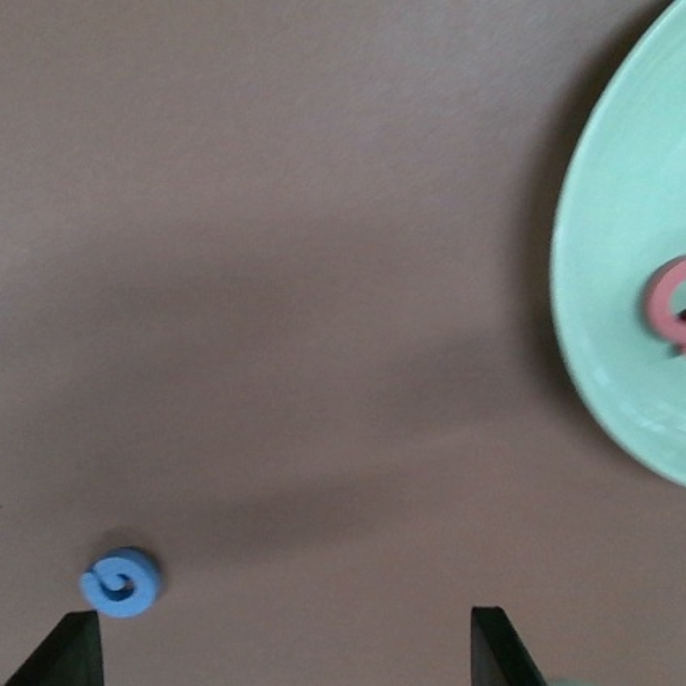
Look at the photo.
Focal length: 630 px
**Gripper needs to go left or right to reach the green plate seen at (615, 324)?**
right

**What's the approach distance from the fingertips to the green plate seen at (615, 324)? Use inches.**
3.2 inches

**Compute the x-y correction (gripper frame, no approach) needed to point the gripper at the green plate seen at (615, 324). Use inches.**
right 4.8 inches / up 3.0 inches

